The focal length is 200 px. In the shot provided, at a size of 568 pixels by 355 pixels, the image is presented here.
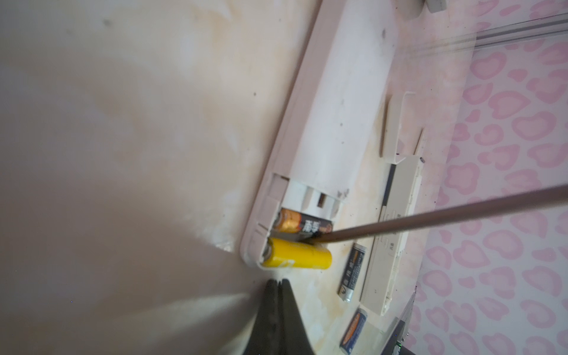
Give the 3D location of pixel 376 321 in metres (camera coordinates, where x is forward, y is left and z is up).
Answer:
(0.296, -0.150, -0.202)

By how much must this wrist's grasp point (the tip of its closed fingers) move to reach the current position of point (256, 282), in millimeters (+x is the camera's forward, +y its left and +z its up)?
(-5, 8, 7)

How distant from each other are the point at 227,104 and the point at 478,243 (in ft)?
2.651

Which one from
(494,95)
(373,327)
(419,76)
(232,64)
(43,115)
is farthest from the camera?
(494,95)

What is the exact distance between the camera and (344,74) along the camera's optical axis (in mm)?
78

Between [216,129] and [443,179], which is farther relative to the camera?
[443,179]

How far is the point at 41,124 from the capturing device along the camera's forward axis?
1.49 inches

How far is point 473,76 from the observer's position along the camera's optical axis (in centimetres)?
60.2

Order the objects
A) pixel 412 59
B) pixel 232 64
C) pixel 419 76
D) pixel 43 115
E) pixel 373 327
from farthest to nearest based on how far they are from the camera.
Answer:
pixel 373 327
pixel 419 76
pixel 412 59
pixel 232 64
pixel 43 115

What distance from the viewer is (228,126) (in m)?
0.065

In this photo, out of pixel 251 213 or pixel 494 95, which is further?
pixel 494 95

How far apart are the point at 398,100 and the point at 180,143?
0.535ft

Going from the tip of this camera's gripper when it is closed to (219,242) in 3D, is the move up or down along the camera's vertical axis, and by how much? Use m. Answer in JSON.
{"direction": "up", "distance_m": 0.029}

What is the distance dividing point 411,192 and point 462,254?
24.39 inches

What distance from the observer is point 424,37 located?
20.4 cm

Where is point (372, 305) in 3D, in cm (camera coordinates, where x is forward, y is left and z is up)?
(20.0, -9.7, -12.1)

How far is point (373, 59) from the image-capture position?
0.091 metres

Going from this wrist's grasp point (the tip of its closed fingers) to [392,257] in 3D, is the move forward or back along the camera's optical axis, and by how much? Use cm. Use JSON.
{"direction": "forward", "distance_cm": 9.9}

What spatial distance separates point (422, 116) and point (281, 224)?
0.283 meters

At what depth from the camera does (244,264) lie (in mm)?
82

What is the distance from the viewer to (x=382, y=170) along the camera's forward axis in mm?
186

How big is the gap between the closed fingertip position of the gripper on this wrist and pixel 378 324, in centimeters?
30.6

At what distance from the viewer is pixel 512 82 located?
21.61 inches

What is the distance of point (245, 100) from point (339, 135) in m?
0.042

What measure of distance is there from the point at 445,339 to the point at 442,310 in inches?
3.04

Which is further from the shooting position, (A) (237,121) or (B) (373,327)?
(B) (373,327)

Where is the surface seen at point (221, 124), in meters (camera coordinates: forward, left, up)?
(0.063, 0.017, 0.016)
